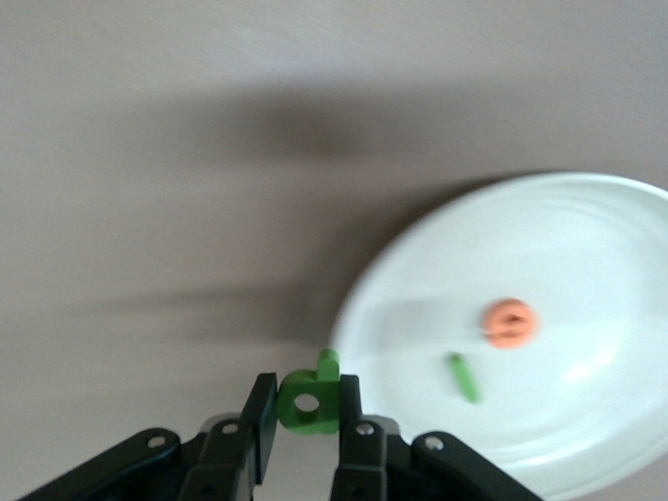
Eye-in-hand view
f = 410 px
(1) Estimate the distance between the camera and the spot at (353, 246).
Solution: Approx. 0.197 m
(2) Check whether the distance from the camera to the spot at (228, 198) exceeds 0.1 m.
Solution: Yes
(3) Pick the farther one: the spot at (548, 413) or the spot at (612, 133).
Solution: The spot at (548, 413)
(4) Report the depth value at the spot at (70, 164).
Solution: Approx. 0.179 m
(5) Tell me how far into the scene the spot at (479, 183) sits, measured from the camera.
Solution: Approx. 0.186 m
